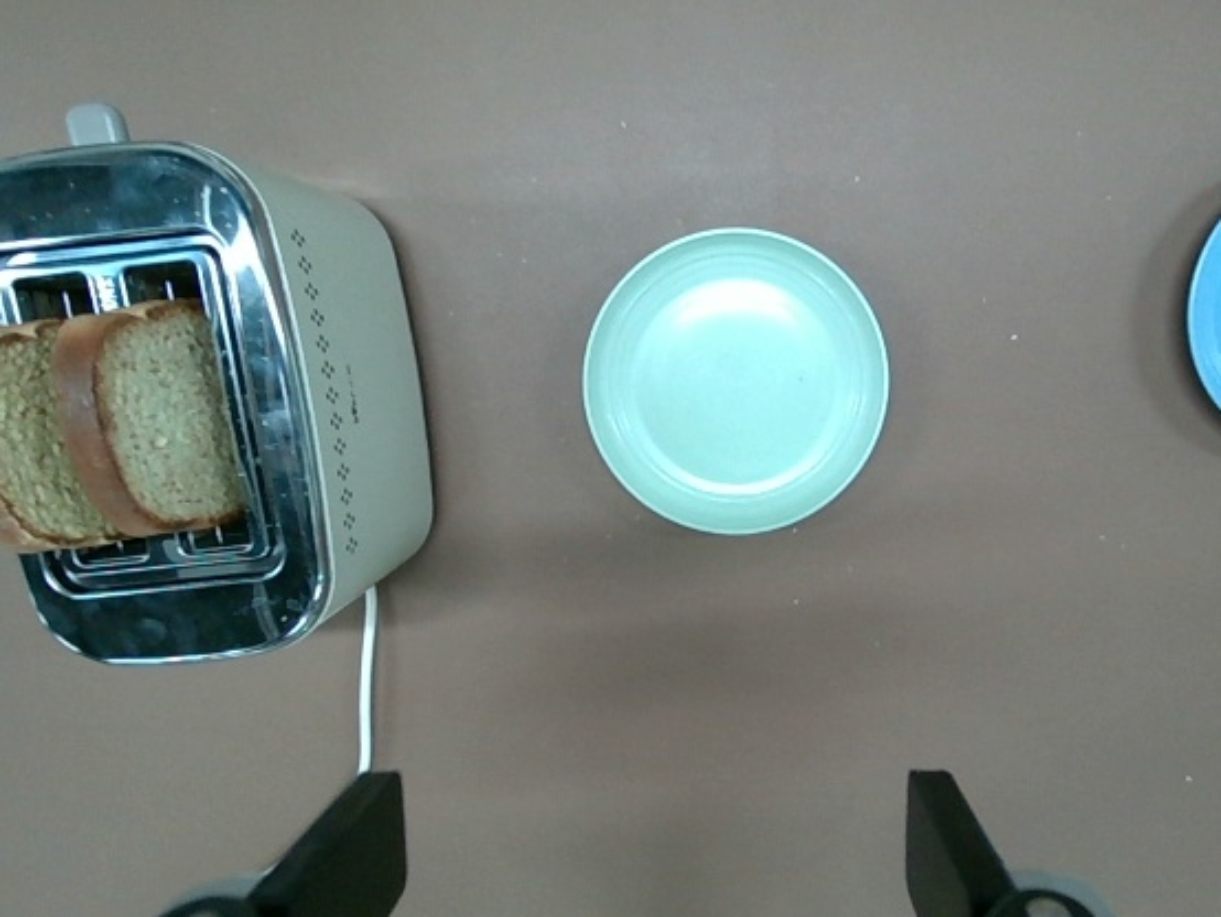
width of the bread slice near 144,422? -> From the image, the width of the bread slice near 144,422 is estimated at 2.9 inches.
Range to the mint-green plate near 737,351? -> The mint-green plate near 737,351 appears at a camera distance of 22.4 inches.
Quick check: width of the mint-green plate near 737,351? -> From the image, the width of the mint-green plate near 737,351 is estimated at 7.8 inches.
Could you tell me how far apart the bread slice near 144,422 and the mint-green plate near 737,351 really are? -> Measured point to point, the bread slice near 144,422 and the mint-green plate near 737,351 are 13.2 inches apart.
